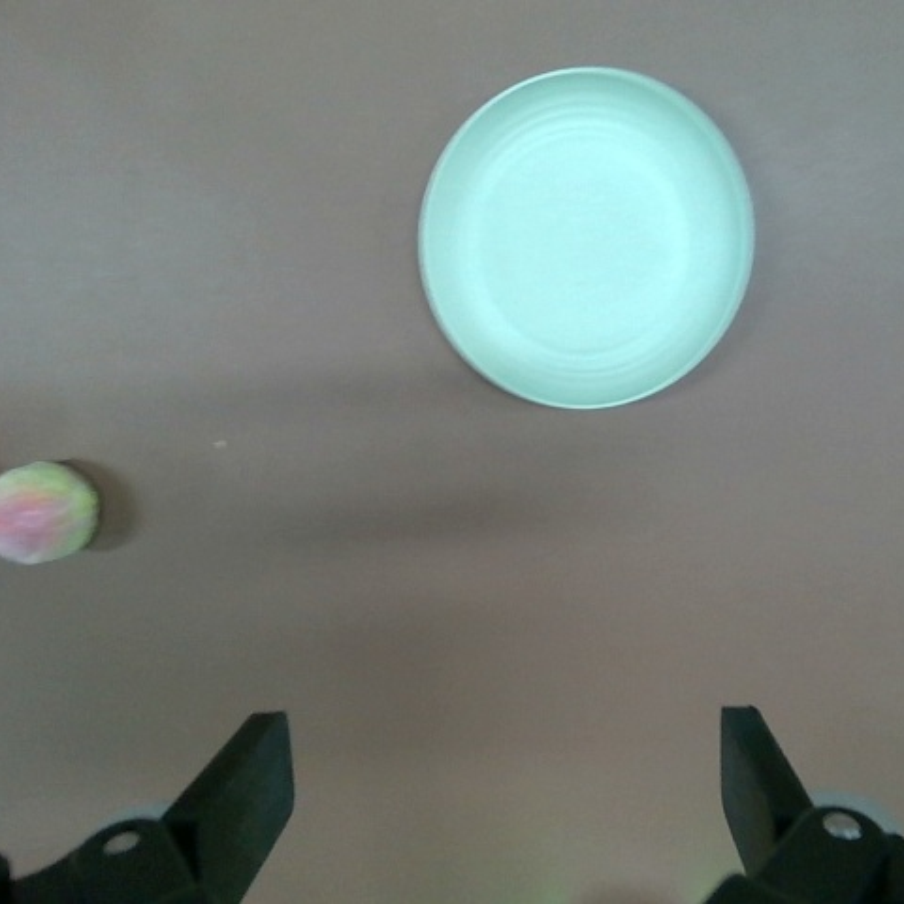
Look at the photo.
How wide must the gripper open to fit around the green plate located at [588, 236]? 22.6 centimeters.
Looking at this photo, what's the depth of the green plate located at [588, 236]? 50.8 centimeters.
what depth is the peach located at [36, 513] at 53.6 centimeters.
